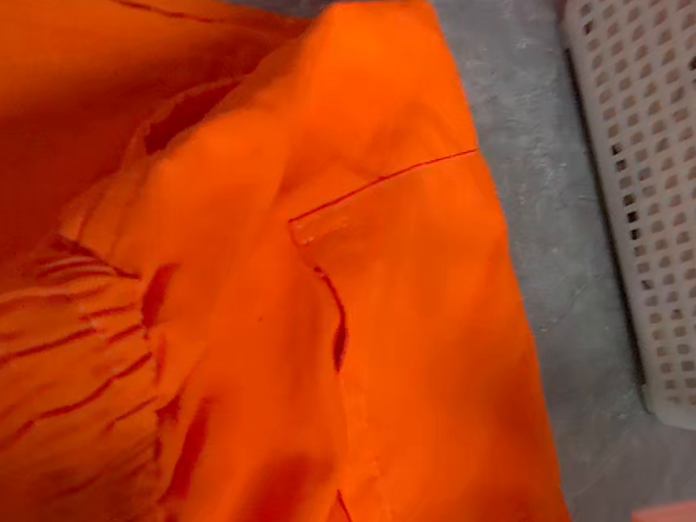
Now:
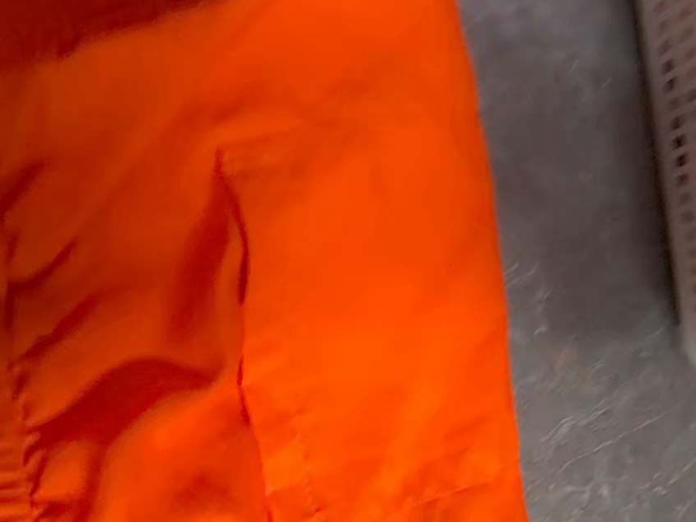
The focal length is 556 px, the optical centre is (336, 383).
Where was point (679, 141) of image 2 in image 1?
[632, 216]
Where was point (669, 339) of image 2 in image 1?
[638, 399]
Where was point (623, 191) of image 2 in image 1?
[588, 263]
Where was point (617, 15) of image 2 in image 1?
[564, 102]
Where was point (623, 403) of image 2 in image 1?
[611, 467]
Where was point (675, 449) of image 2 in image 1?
[656, 505]
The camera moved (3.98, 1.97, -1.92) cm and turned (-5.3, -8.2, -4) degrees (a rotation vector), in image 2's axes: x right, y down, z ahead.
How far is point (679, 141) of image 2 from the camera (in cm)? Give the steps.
In image 1: (632, 216)
Lens distortion: small, but non-square pixels can throw off triangulation
Depth ≈ 33.9 cm
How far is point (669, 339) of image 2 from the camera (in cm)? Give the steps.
In image 1: (638, 399)
Lens distortion: small
Corrected for the turn = (638, 399) rotated by (5.3, 8.2, 4) degrees = (750, 373)
Shift in x = 750 - 669 = 81 px
Pixels from centre = 750 - 336 = 414 px
Depth = (focal length * move right - pixels from centre * move ahead) / shift = (556 * 3.98 - 414 * (-1.92)) / 81 = (2212.88 - (-794.88)) / 81 = 3007.76 / 81 = 37.1 cm
